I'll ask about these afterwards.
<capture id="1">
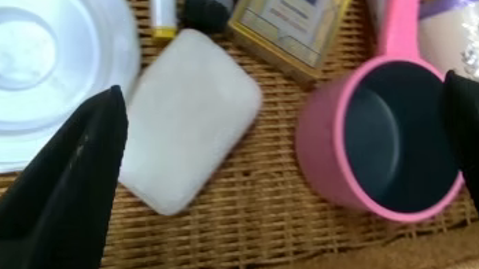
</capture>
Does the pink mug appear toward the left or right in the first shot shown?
Right

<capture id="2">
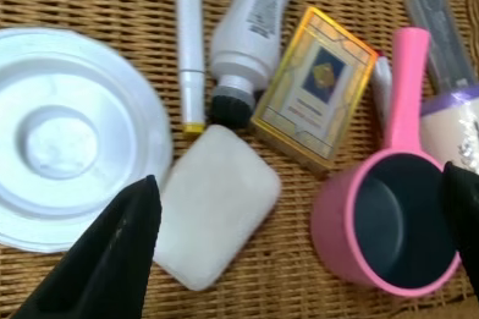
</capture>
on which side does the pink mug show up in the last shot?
Right

